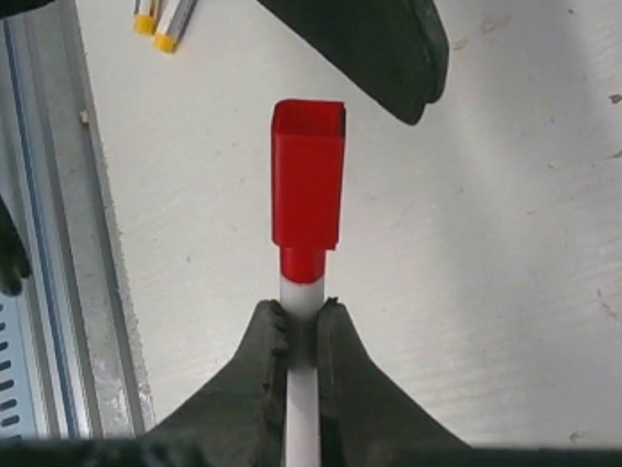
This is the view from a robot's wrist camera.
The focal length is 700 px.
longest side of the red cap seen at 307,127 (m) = 0.033
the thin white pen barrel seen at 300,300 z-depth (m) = 0.132
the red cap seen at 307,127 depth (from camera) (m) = 0.114
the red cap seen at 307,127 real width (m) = 0.011
